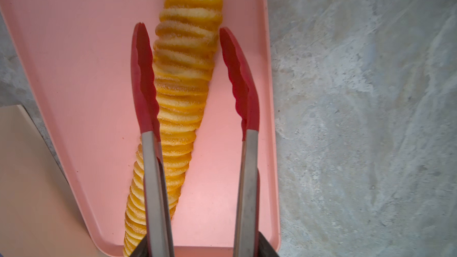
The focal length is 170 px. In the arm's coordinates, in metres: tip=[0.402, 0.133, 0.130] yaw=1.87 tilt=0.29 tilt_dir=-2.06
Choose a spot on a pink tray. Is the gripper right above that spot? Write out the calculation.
Pink tray: pixel (70, 18)
Spot straight below the gripper: (224, 162)
Error right in the image: about -0.165 m
Error up in the image: about 0.142 m
Image right, in the arm's axes = (cos(yaw), sin(yaw)) = (cos(1.87), sin(1.87)) = (-0.295, 0.956)
Image up, in the arm's axes = (-sin(yaw), cos(yaw)) = (-0.956, -0.295)
Move = error right * image right + error up * image up = -0.165 * (-0.295, 0.956) + 0.142 * (-0.956, -0.295) = (-0.087, -0.200) m
Target = tip + move = (0.402, 0.133) + (-0.087, -0.200) = (0.315, -0.067) m
Length of the move = sqrt((-0.087)^2 + (-0.200)^2) = 0.218 m
Lined up (within 0.02 m)? 0.218 >= 0.02, so no
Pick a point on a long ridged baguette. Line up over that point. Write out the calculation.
Long ridged baguette: pixel (190, 17)
Spot straight below the gripper: (224, 162)
Error right in the image: about -0.026 m
Error up in the image: about 0.123 m
Image right, in the arm's axes = (cos(yaw), sin(yaw)) = (cos(1.87), sin(1.87)) = (-0.295, 0.956)
Image up, in the arm's axes = (-sin(yaw), cos(yaw)) = (-0.956, -0.295)
Move = error right * image right + error up * image up = -0.026 * (-0.295, 0.956) + 0.123 * (-0.956, -0.295) = (-0.110, -0.061) m
Target = tip + move = (0.402, 0.133) + (-0.110, -0.061) = (0.292, 0.072) m
Length of the move = sqrt((-0.110)^2 + (-0.061)^2) = 0.126 m
Lined up before moving (within 0.02 m)? 0.126 >= 0.02, so no
